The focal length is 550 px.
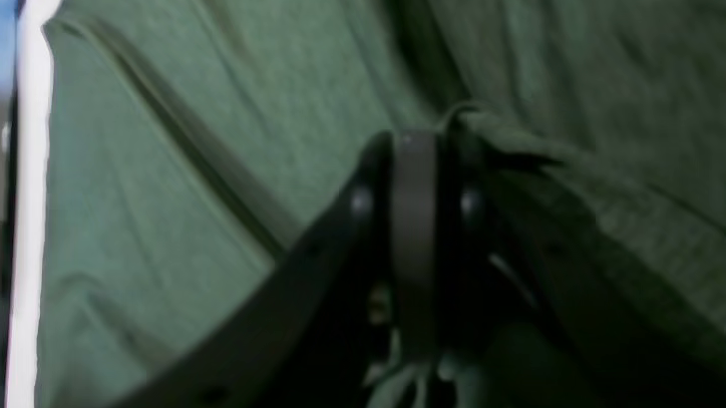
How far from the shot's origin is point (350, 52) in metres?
0.183

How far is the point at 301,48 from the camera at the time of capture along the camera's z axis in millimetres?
209

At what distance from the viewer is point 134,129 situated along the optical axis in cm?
36.2

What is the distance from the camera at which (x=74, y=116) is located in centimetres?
49.8

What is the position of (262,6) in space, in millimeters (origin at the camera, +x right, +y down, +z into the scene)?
(-40, -81, 237)

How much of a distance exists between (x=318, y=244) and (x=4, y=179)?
2.854 feet

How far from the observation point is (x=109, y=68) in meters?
0.414

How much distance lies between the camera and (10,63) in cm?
90.0

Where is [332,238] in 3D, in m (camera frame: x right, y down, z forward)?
(-0.004, 0.005, 0.088)

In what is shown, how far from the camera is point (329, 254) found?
0.085 m

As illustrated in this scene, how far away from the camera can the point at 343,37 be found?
7.34 inches

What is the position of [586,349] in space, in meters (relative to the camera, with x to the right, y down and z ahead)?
(0.026, 0.017, 0.060)

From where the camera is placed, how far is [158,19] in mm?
343

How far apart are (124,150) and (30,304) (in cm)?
34.6

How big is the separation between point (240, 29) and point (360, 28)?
0.095 meters
